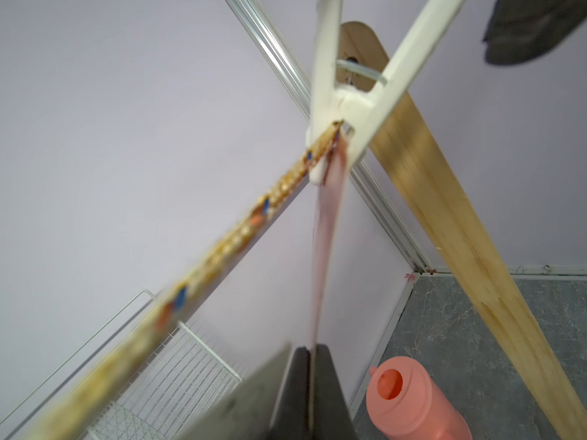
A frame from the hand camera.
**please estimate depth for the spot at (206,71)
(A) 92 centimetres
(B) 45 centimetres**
B

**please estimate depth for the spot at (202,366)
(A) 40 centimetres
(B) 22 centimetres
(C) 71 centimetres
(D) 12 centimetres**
A

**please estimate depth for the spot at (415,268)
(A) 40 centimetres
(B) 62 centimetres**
B

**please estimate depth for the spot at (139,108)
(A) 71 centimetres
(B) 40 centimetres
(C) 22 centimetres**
B

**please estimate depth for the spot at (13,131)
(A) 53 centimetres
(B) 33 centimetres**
B

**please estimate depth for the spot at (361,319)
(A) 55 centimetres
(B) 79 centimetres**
A

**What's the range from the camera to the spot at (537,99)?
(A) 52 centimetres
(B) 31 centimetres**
B

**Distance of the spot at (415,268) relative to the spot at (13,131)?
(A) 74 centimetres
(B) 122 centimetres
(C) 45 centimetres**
A

